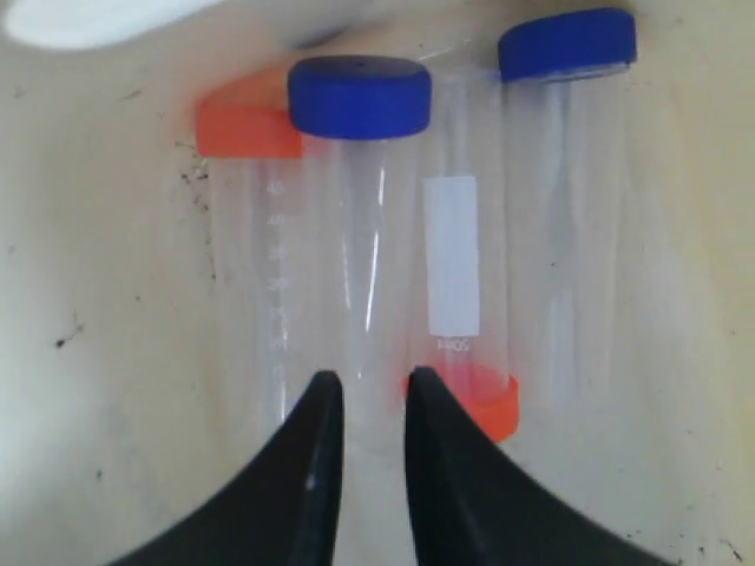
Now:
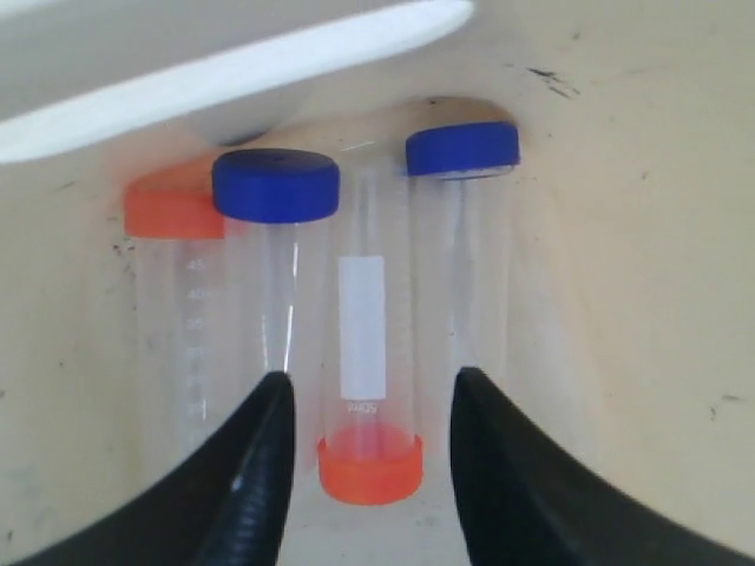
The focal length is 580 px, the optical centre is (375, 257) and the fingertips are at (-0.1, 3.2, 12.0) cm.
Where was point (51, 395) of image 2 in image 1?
[130, 330]
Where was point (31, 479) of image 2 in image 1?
[117, 418]
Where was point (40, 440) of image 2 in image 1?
[123, 377]
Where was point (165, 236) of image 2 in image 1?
[241, 156]
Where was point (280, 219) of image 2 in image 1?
[364, 136]
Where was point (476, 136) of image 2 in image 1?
[586, 26]
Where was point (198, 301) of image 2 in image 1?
[279, 228]
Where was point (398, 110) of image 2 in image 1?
[489, 1]
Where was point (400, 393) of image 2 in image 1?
[494, 330]
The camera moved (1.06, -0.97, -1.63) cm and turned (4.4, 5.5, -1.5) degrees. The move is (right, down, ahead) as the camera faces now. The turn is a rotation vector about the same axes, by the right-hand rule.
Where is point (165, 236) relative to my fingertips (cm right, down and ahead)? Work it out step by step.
Match in image 1: (241, 156)
Lens distortion: small
Corrected for the turn = (241, 156) rotated by (-4.4, -5.5, 1.5) degrees = (185, 195)
Parallax in y = 195 - 236 = -41 px
Pixels from centre = 195 - 257 = -62 px
Depth = (focal length × move down - pixels from centre × move ahead) / parallax = (580 × (-0.97) - (-62) × (-1.63)) / (-41) = (-562.6 - 101.06) / (-41) = -663.66 / (-41) = 16.2 cm
Right of the camera = (x - centre x) × depth / focal length = (165 - 375) × 16.2 / 580 = -5.9 cm
Down from the camera = (y - centre y) × depth / focal length = (236 - 257) × 16.2 / 580 = -0.6 cm
From the fingertips = (right, down, depth) - fingertips = (-5.9, -0.6, 16.2) - (-0.1, 3.2, 12.0) = (-5.8, -3.8, 4.2) cm
Is that point where the fingertips would close? no
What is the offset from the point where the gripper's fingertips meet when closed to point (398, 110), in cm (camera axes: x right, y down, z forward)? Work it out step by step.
Match in image 1: (489, 1)
Lens distortion: small
Corrected for the turn = (489, 1) rotated by (-4.4, -5.5, 1.5) degrees = (435, 58)
Parallax in y = 58 - 110 = -52 px
Pixels from centre = 58 - 257 = -199 px
Depth = (focal length × move down - pixels from centre × move ahead) / parallax = (580 × (-0.97) - (-199) × (-1.63)) / (-52) = (-562.6 - 324.37) / (-52) = -886.97 / (-52) = 17.1 cm
Right of the camera = (x - centre x) × depth / focal length = (398 - 375) × 17.1 / 580 = 0.7 cm
Down from the camera = (y - centre y) × depth / focal length = (110 - 257) × 17.1 / 580 = -4.3 cm
From the fingertips = (right, down, depth) - fingertips = (0.7, -4.3, 17.1) - (-0.1, 3.2, 12.0) = (0.8, -7.5, 5.1) cm
Is that point where the fingertips would close? no
